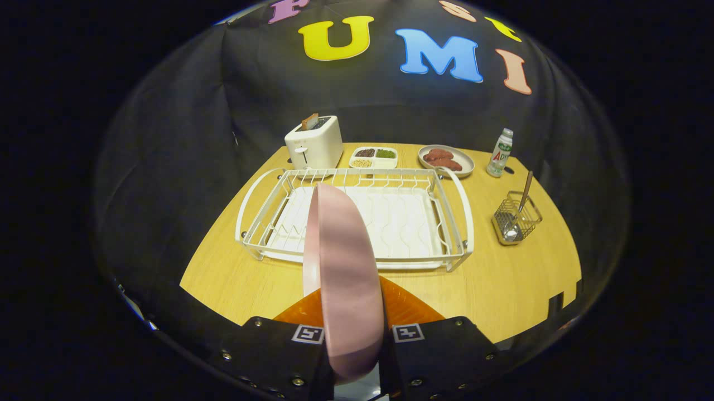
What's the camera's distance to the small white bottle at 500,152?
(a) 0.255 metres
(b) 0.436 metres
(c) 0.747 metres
(b) 0.436 metres
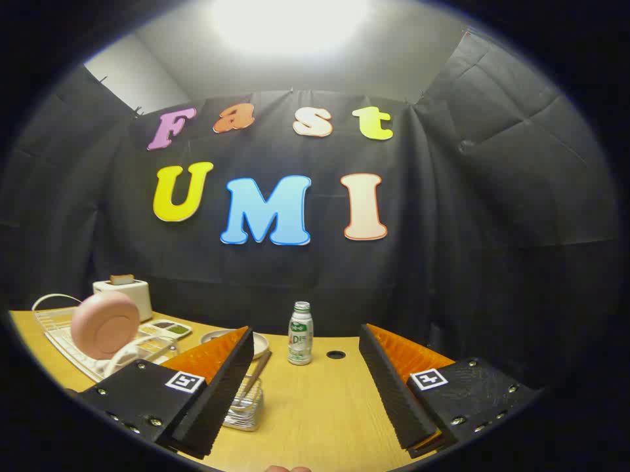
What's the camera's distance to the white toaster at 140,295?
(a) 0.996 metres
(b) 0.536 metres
(b) 0.536 metres
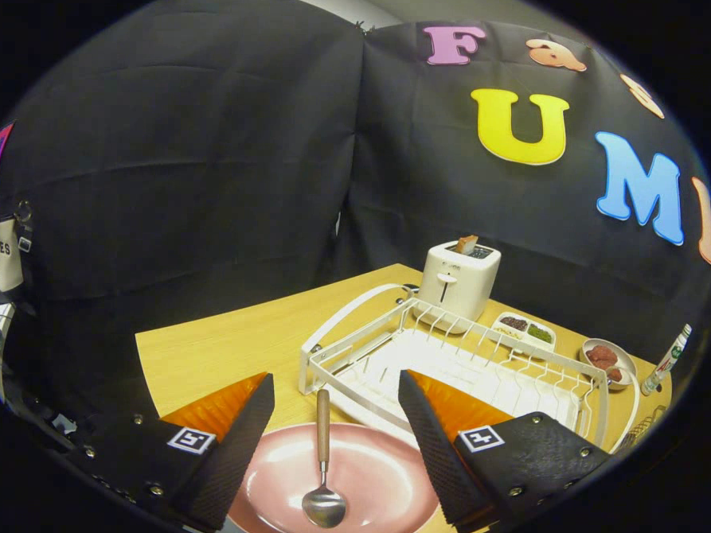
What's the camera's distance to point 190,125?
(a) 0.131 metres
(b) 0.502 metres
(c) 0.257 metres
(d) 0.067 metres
(b) 0.502 metres
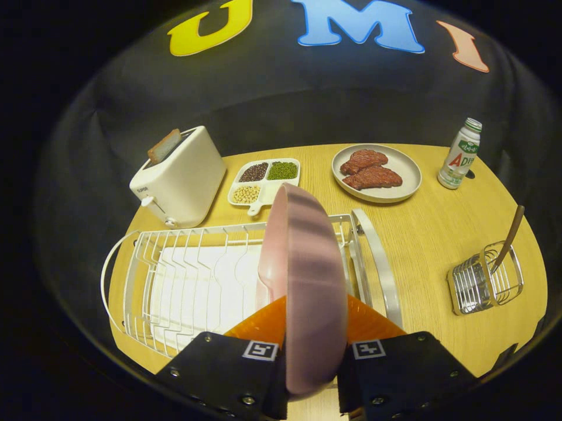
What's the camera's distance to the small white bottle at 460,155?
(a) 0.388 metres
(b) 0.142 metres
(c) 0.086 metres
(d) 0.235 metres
(d) 0.235 metres
